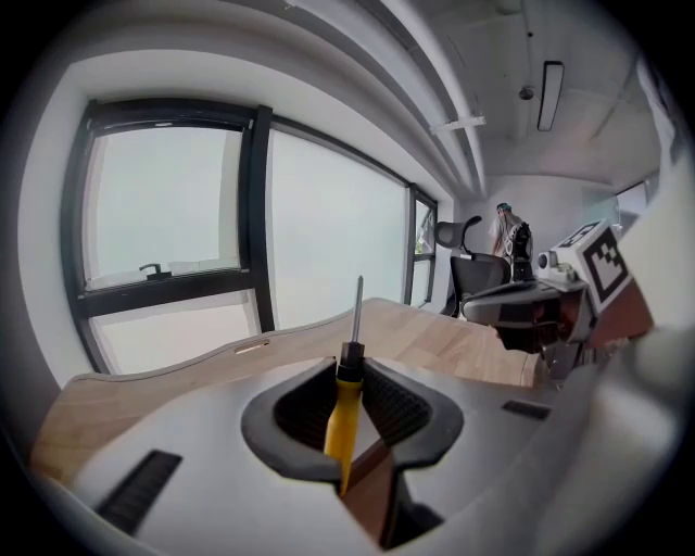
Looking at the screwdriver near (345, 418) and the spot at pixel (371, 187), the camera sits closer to the screwdriver near (345, 418).
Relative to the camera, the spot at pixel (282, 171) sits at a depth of 81.8 cm.
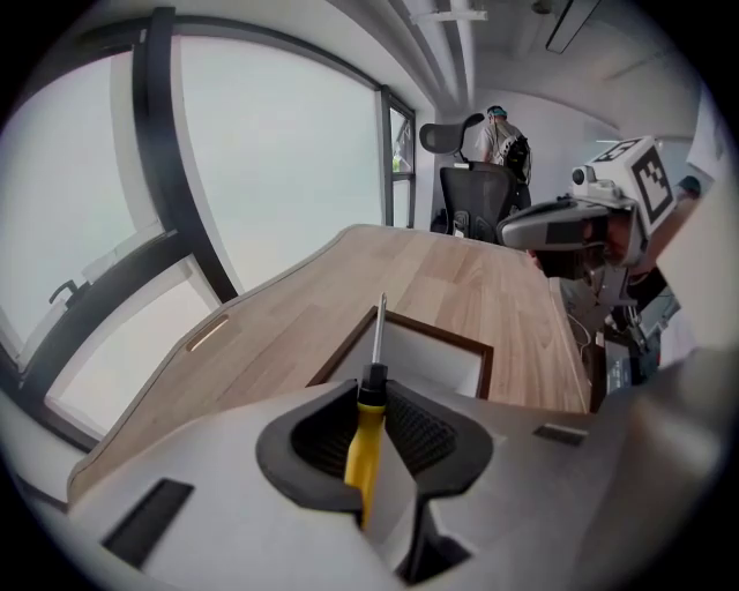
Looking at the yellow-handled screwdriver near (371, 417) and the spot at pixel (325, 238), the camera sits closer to the yellow-handled screwdriver near (371, 417).
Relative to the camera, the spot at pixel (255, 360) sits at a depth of 24.5 cm.
